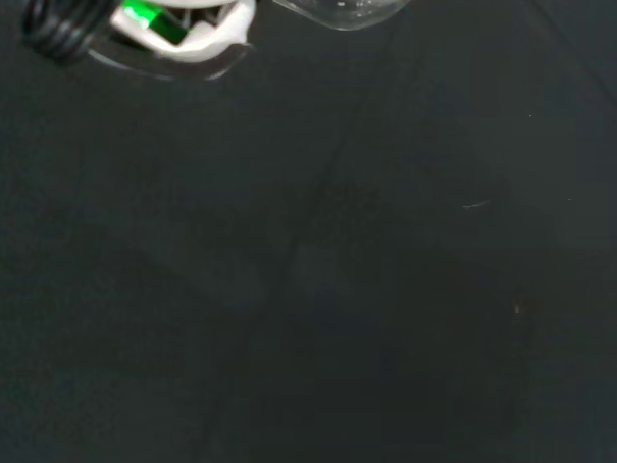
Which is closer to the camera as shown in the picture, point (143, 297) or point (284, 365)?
point (143, 297)

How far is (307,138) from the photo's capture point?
0.406 meters

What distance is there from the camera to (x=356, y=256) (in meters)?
0.413

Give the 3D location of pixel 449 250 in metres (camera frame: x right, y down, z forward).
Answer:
(0.106, 0.014, 0.466)

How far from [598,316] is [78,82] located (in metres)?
0.475

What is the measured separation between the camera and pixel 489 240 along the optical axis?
49.5 cm

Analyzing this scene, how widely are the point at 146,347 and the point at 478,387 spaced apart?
25.5 centimetres

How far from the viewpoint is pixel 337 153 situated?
41.9cm

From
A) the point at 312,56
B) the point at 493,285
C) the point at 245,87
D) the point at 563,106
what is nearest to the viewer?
the point at 245,87

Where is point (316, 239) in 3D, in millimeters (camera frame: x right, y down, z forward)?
(5, 5, 396)

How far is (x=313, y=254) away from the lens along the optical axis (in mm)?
393

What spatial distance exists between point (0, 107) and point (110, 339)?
0.402 feet

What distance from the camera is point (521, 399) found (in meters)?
0.482

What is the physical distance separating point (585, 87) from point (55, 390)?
0.561m

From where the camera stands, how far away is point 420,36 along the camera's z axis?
0.490 metres

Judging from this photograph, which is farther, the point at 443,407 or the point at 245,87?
the point at 443,407

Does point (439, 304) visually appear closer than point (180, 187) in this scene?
No

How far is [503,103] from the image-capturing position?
21.24 inches

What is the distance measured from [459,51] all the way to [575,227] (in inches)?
7.70

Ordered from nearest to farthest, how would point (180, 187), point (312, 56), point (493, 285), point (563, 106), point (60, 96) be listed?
1. point (60, 96)
2. point (180, 187)
3. point (312, 56)
4. point (493, 285)
5. point (563, 106)

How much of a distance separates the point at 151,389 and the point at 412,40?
324 mm

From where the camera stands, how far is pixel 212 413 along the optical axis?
1.097 ft

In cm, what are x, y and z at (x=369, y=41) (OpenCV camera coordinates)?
(4.5, -13.9, 45.6)
